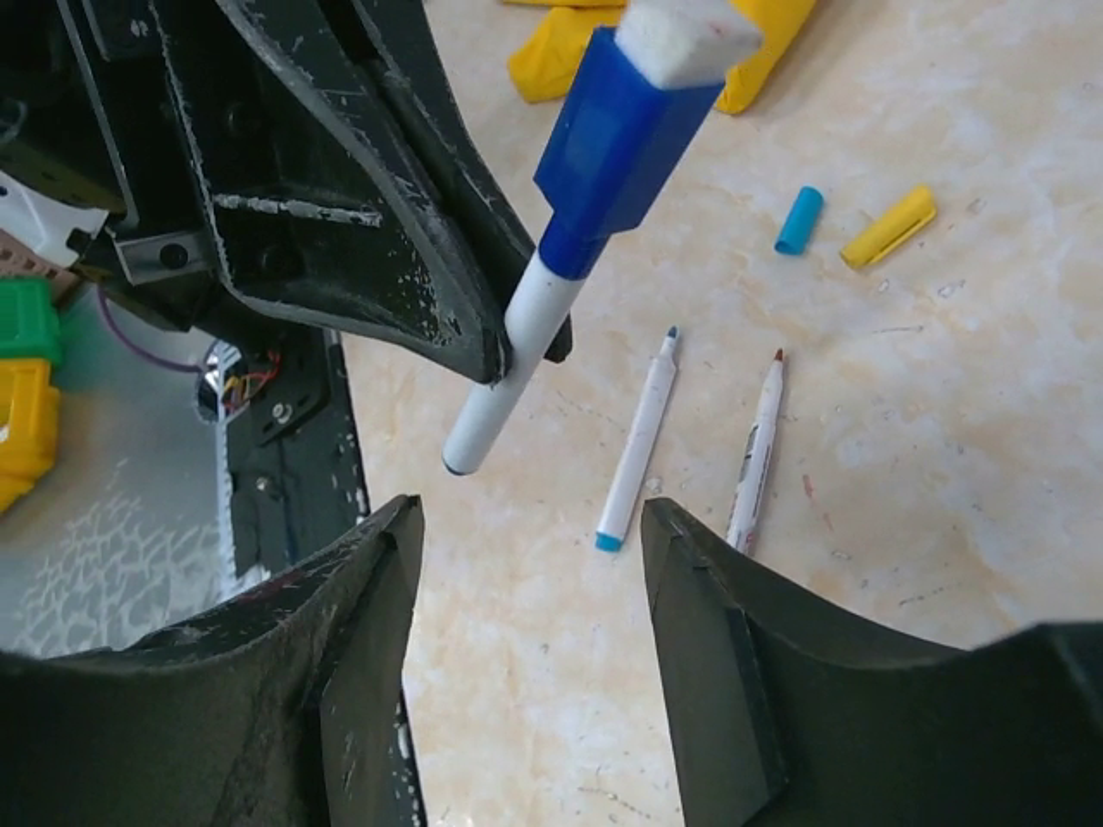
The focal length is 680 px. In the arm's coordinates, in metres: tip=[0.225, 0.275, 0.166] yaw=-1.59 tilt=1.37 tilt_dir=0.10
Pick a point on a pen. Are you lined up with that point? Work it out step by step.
Pen: pixel (664, 369)
Where the gripper would land if it went straight down: (734, 619)
Gap right in the picture ≈ -0.017 m
Gap up in the picture ≈ 0.115 m
Picture right, in the arm's axes = (cos(yaw), sin(yaw)) = (cos(-1.59), sin(-1.59)) = (-0.019, -1.000)
Picture up, in the arm's axes = (-sin(yaw), cos(yaw)) = (1.000, -0.019)
Move = gap right × picture right + gap up × picture up = -0.017 × (-0.019, -1.000) + 0.115 × (1.000, -0.019) = (0.115, 0.015) m
Target = tip + move = (0.225, 0.275) + (0.115, 0.015) = (0.340, 0.290) m
Length of the move = √(0.115² + 0.015²) = 0.116 m
Lined up (within 0.02 m)? 0.116 ≥ 0.02, so no
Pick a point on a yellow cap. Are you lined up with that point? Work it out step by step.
Yellow cap: pixel (917, 211)
Where the gripper would land if it went straight down: (734, 619)
Gap right in the picture ≈ 0.101 m
Gap up in the picture ≈ 0.154 m
Picture right, in the arm's axes = (cos(yaw), sin(yaw)) = (cos(-1.59), sin(-1.59)) = (-0.019, -1.000)
Picture up, in the arm's axes = (-sin(yaw), cos(yaw)) = (1.000, -0.019)
Move = gap right × picture right + gap up × picture up = 0.101 × (-0.019, -1.000) + 0.154 × (1.000, -0.019) = (0.152, -0.104) m
Target = tip + move = (0.225, 0.275) + (0.152, -0.104) = (0.377, 0.171) m
Length of the move = √(0.152² + (-0.104)²) = 0.184 m
Lined up (within 0.02 m)? 0.184 ≥ 0.02, so no
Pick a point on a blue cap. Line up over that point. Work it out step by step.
Blue cap: pixel (798, 228)
Where the gripper would land if it went straight down: (734, 619)
Gap right in the picture ≈ 0.054 m
Gap up in the picture ≈ 0.166 m
Picture right, in the arm's axes = (cos(yaw), sin(yaw)) = (cos(-1.59), sin(-1.59)) = (-0.019, -1.000)
Picture up, in the arm's axes = (-sin(yaw), cos(yaw)) = (1.000, -0.019)
Move = gap right × picture right + gap up × picture up = 0.054 × (-0.019, -1.000) + 0.166 × (1.000, -0.019) = (0.165, -0.057) m
Target = tip + move = (0.225, 0.275) + (0.165, -0.057) = (0.390, 0.218) m
Length of the move = √(0.165² + (-0.057)²) = 0.175 m
Lined up before the move (within 0.02 m)? 0.175 ≥ 0.02, so no
